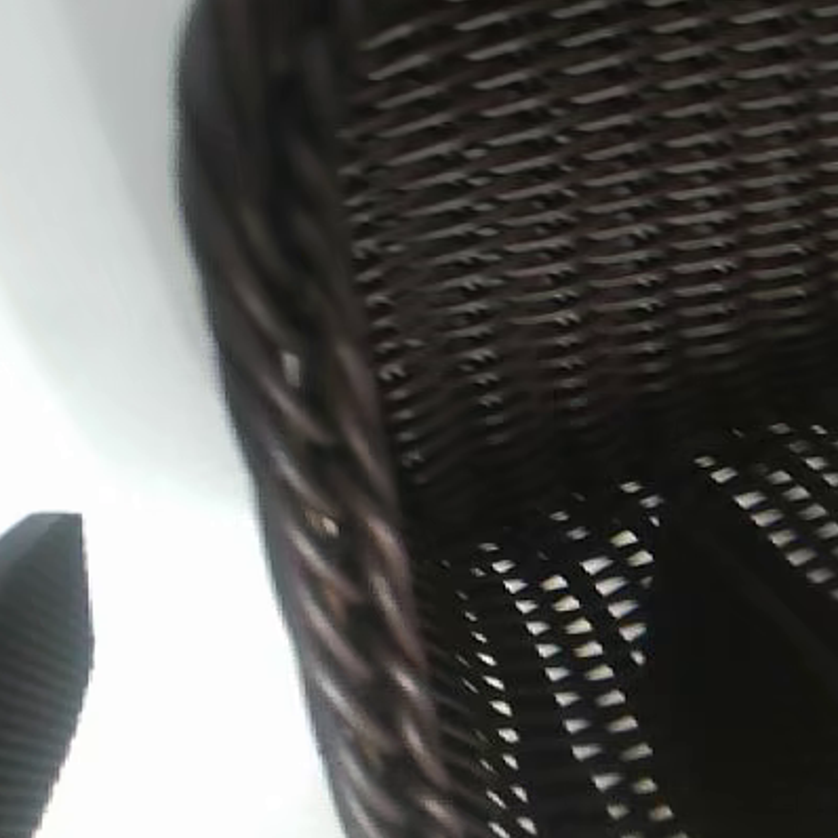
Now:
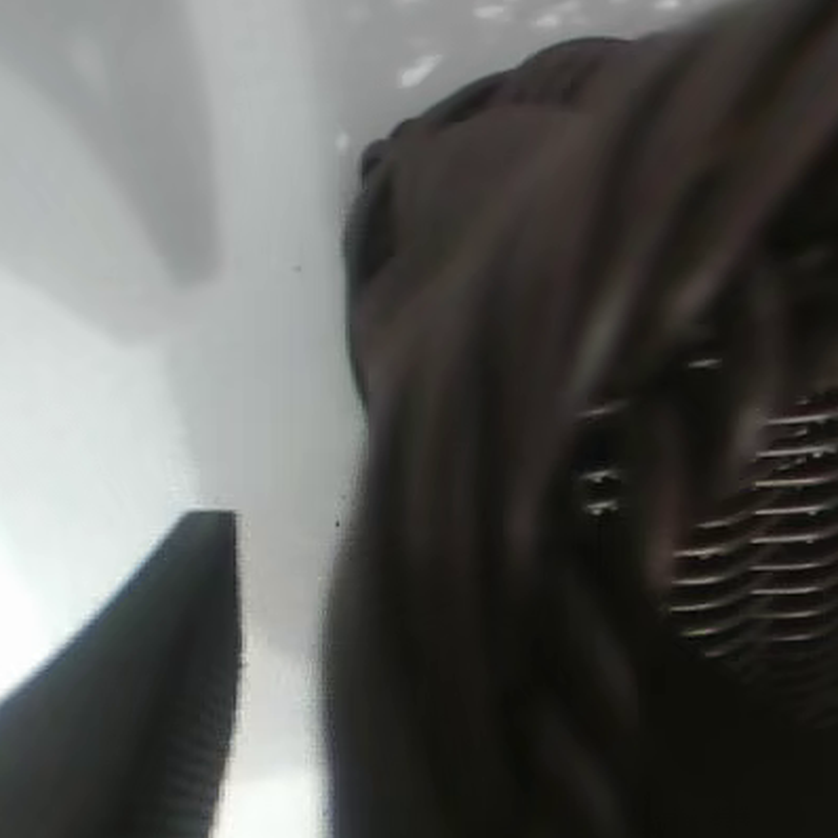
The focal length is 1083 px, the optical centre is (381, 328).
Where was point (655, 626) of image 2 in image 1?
on the gripper
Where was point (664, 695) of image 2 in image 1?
on the gripper
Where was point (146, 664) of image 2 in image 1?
on the gripper
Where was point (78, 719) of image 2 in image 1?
on the gripper
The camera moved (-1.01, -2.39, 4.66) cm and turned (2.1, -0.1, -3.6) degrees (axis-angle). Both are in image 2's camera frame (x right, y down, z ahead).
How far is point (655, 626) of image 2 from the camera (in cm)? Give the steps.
Same point in image 1: it moves with the camera, so can't triangulate
Depth ≈ 9.6 cm
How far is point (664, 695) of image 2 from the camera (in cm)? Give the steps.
Same point in image 1: it moves with the camera, so can't triangulate
Depth ≈ 9.2 cm
